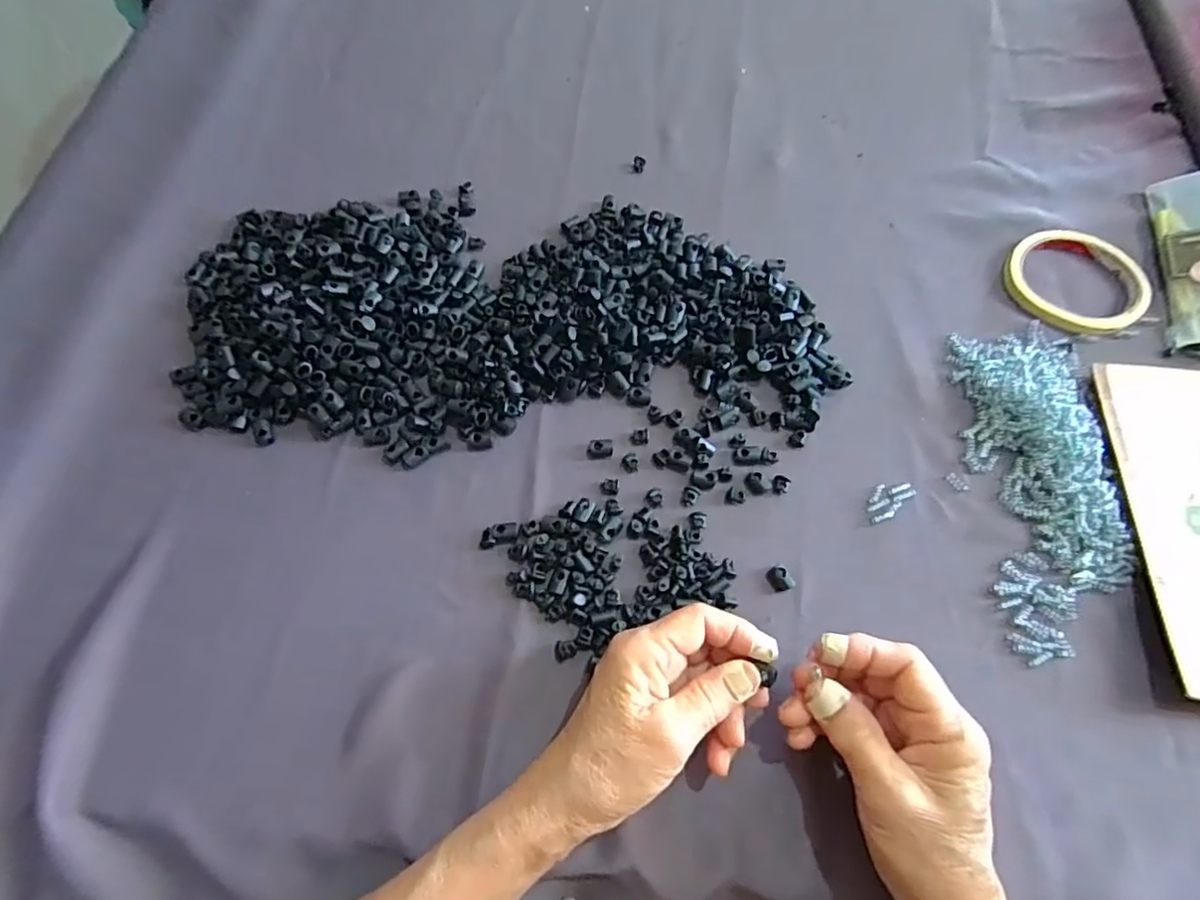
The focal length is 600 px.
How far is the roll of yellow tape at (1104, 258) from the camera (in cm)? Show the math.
Endpoints: (1008, 254), (1148, 310)
True size ≈ 10.9 cm
Size in the image = √((1148 − 1008)² + (310 − 254)²) = 151 px
Distance from the camera = focal length × true size / size in the image = 600 × 10.9 / 151 = 43.3 cm
